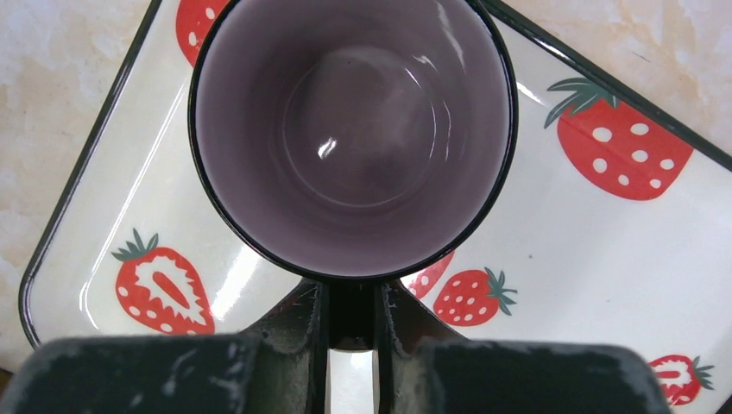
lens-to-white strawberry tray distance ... 7.6 inches.
